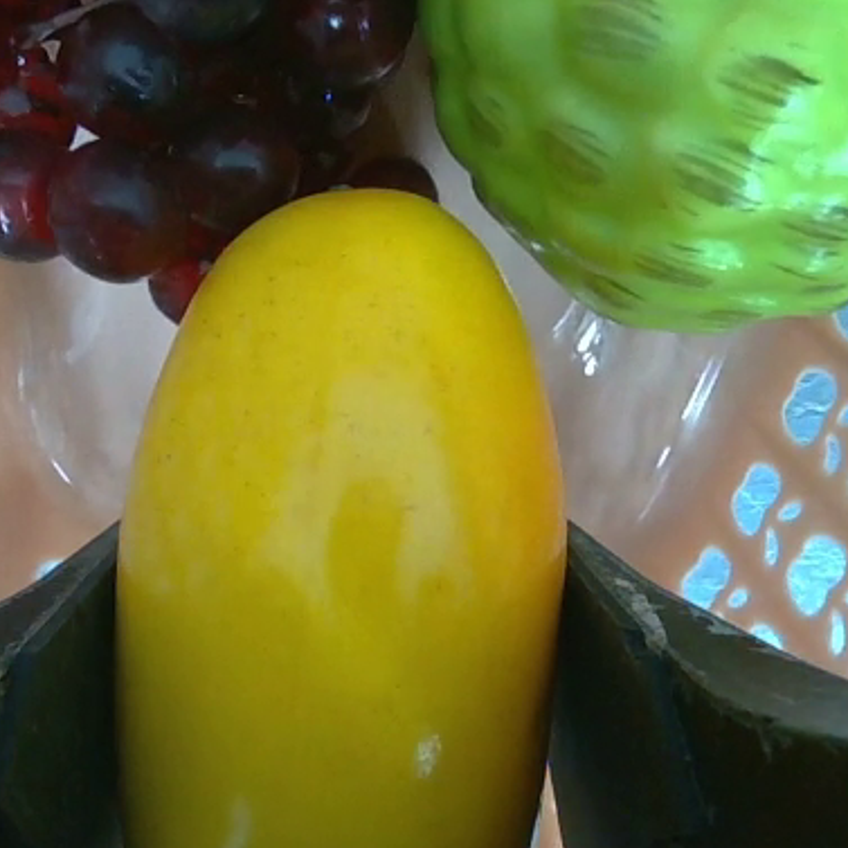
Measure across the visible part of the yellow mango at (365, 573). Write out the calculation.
Actual size ~ 5.2 cm
Opposite edges: (118, 573), (563, 573)
Size in the image = 563 - 118 = 445 px
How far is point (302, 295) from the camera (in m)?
0.100
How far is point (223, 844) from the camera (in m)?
0.087
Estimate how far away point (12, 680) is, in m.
0.082
